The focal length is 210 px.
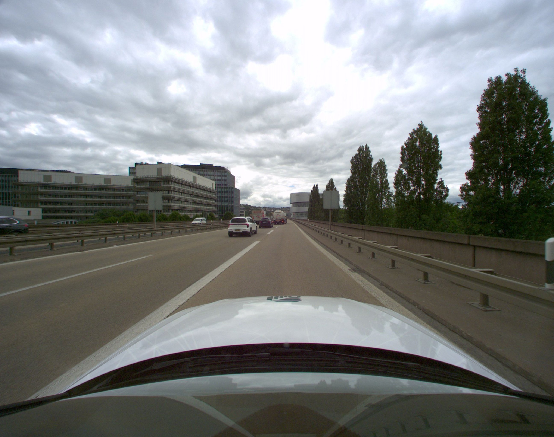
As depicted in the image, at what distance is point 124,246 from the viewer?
1131 cm

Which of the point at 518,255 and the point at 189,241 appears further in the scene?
the point at 189,241

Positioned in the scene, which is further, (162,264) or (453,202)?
(453,202)

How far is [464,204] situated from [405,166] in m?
9.93

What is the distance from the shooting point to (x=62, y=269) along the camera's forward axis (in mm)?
6153

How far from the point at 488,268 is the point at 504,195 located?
15715 mm

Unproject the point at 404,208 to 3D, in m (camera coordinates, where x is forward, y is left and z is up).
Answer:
(24.70, -14.73, 1.00)

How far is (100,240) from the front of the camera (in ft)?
40.3

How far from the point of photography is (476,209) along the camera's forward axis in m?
14.6

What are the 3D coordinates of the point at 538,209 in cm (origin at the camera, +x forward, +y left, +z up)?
(1311, -1628, 52)

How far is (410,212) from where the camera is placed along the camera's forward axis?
23.6m

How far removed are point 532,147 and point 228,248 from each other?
20.2m

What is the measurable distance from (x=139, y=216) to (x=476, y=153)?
84.9 meters

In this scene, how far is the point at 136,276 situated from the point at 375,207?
114 feet

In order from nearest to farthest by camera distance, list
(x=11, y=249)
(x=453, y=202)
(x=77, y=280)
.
(x=77, y=280) < (x=11, y=249) < (x=453, y=202)

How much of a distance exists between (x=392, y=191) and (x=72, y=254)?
123 ft

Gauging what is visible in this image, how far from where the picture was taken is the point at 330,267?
643cm

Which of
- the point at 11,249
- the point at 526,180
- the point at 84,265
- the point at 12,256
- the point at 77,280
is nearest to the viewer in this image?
the point at 77,280

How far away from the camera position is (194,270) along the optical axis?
606cm

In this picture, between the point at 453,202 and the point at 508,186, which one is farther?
the point at 453,202

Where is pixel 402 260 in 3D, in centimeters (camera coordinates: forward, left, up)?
(488, -288, -100)

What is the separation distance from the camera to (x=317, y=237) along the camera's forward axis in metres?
14.7

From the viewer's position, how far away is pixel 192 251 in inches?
378
